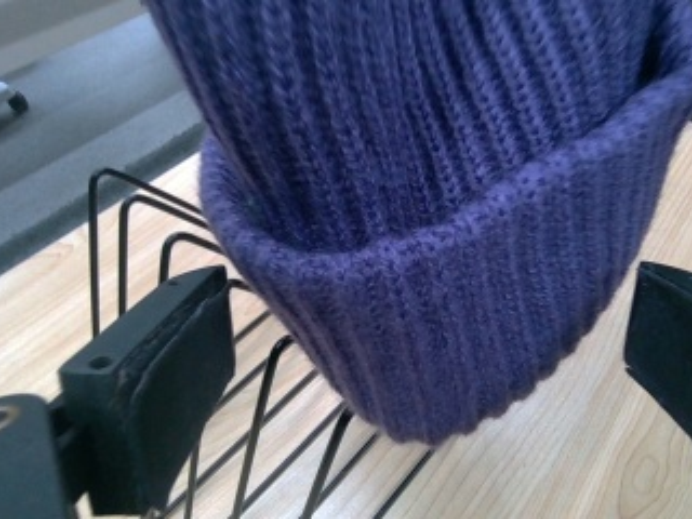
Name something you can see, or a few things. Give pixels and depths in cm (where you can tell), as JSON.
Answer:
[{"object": "beanie", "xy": [440, 217]}, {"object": "rack", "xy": [139, 217], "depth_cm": 44.1}]

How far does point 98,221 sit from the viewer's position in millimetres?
441

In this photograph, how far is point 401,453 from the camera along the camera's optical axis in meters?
0.29

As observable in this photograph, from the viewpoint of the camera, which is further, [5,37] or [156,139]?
[156,139]

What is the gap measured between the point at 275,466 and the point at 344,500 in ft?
0.16

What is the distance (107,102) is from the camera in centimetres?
159.7

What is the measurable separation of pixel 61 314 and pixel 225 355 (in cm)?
35.3

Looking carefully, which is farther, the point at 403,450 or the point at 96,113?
the point at 96,113

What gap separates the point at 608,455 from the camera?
27.7cm

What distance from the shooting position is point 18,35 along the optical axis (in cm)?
112.6

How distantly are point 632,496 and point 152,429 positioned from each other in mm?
299

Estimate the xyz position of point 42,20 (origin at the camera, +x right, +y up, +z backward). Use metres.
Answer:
(-0.706, 0.558, -1.144)

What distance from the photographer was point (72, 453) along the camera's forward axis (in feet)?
0.20

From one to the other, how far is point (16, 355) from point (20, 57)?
1085 mm

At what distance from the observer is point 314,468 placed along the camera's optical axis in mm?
294

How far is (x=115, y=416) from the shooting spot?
6.3cm

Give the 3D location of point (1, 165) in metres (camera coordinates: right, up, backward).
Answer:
(-1.007, 0.276, -1.446)

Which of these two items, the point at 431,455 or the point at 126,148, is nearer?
the point at 431,455
